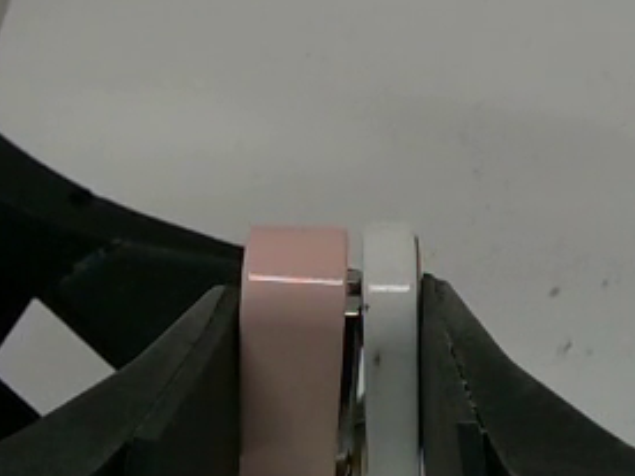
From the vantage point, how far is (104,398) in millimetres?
98

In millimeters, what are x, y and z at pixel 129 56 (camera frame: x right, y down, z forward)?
(-135, -132, 658)

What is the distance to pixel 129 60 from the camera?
656 mm

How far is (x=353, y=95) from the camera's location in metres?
0.529

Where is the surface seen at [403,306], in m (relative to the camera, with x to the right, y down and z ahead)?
(0.013, 0.010, 0.133)

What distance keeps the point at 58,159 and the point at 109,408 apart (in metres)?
0.607

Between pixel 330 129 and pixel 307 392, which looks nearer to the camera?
pixel 307 392

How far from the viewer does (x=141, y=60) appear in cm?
64.8

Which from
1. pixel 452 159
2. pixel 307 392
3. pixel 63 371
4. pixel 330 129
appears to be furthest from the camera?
pixel 63 371

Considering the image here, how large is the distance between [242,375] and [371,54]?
0.445m

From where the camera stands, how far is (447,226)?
0.472 m

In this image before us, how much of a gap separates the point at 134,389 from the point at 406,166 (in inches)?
15.96

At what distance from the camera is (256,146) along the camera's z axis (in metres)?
0.563

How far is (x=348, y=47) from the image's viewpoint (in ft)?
1.774

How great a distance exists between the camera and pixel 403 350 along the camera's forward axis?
11.0 cm

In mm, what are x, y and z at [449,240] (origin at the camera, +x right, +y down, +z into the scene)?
(69, 1, 469)

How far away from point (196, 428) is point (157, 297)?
13.7cm

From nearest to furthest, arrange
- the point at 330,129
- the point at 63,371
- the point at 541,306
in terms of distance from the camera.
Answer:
the point at 541,306 < the point at 330,129 < the point at 63,371

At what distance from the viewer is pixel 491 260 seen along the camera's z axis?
1.487 feet

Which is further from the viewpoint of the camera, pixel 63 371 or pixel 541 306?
pixel 63 371

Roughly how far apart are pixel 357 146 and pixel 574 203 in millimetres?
136
